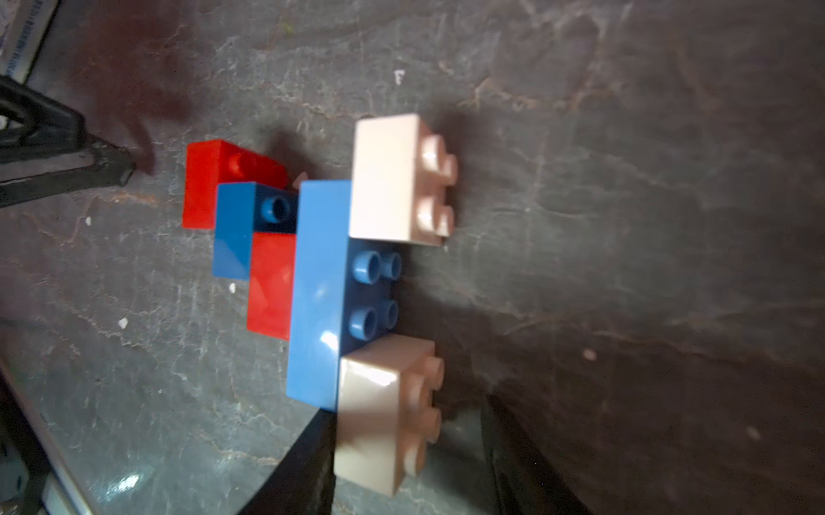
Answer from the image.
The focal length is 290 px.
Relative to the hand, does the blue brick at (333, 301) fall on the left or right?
Looks like left.
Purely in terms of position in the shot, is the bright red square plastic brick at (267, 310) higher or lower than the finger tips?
The bright red square plastic brick at (267, 310) is higher in the shot.
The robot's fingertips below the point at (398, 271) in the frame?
Yes.
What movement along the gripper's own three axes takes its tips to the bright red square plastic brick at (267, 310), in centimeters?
5.0 cm to the left, 2.5 cm up and 2.0 cm forward from the fingertips.
